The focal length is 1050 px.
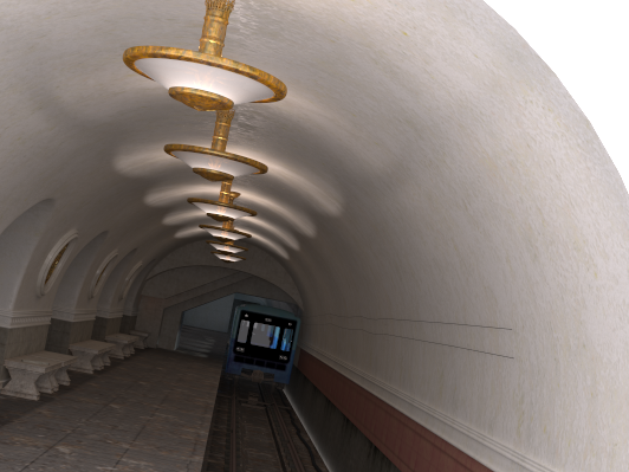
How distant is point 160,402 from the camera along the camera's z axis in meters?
18.3

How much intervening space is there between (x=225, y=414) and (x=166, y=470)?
1693cm

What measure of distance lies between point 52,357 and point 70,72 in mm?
9016

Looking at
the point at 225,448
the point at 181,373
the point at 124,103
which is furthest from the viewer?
the point at 181,373

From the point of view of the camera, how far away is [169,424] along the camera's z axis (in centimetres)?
1554

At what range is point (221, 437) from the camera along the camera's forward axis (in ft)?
76.3

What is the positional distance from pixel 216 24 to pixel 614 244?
105 inches

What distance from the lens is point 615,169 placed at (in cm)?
544

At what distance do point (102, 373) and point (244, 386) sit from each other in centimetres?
1975

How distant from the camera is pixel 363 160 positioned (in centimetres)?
1086

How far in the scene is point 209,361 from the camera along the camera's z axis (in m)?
33.8

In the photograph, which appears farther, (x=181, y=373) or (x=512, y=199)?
(x=181, y=373)

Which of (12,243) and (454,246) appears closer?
(454,246)

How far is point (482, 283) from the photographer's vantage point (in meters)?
9.16

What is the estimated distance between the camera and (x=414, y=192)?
33.0 feet

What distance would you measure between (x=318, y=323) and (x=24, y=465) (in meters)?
18.7

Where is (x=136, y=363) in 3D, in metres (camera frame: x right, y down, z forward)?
(-4.52, 3.25, 26.52)

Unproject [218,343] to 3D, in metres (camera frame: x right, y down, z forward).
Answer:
(-4.59, 5.13, 49.75)

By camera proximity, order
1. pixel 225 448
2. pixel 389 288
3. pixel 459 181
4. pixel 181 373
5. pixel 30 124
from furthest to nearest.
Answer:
pixel 181 373 → pixel 225 448 → pixel 389 288 → pixel 30 124 → pixel 459 181

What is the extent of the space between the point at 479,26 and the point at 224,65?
4.69 ft

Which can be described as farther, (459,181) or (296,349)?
(296,349)

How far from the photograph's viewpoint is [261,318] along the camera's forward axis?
114ft

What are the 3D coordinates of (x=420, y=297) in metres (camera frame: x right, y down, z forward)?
(1.26, 0.73, 12.42)
